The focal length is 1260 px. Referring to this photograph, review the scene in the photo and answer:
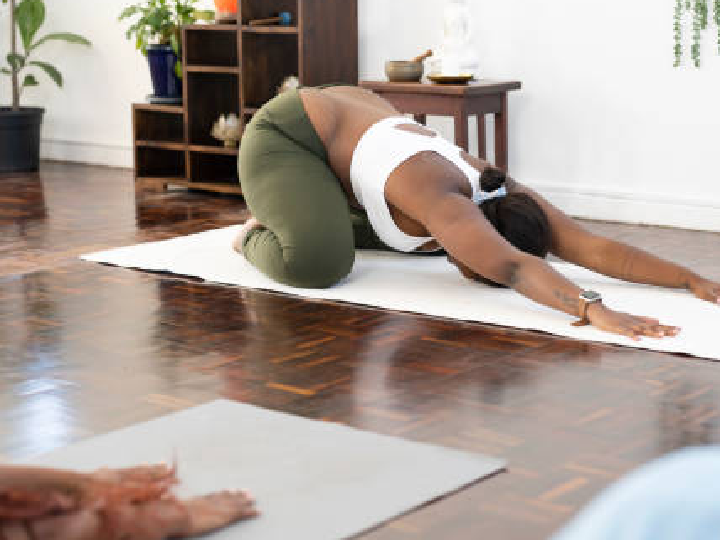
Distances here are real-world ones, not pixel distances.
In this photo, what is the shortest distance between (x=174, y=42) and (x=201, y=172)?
2.34 feet

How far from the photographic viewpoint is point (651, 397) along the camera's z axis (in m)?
3.01

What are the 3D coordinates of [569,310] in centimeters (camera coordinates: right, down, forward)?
(61, 12, 368)

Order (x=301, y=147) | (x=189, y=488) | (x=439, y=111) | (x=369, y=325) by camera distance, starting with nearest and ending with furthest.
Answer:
(x=189, y=488), (x=369, y=325), (x=301, y=147), (x=439, y=111)

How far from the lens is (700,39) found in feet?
17.4

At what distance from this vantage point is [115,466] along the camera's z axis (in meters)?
2.51

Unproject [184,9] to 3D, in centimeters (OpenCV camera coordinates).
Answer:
(-93, -138, 672)

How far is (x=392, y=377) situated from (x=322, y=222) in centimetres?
111

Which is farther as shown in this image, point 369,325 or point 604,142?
point 604,142

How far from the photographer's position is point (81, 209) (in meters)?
6.05

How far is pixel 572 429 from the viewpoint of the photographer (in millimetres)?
2781

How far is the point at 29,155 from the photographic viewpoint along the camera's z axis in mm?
7501

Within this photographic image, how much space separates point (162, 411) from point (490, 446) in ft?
2.55

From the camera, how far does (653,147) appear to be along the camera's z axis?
18.2 feet

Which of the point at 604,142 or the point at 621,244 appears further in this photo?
the point at 604,142

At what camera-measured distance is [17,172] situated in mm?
7448

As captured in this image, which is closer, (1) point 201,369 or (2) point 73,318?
(1) point 201,369

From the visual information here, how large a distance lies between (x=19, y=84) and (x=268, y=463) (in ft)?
20.2

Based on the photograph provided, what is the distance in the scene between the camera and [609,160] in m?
5.68

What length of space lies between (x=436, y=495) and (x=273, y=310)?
169 cm

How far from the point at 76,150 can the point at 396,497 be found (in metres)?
5.99

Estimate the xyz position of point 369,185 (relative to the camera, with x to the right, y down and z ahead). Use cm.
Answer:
(3, -28, 425)

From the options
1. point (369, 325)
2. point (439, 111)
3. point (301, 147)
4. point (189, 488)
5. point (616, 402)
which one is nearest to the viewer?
point (189, 488)
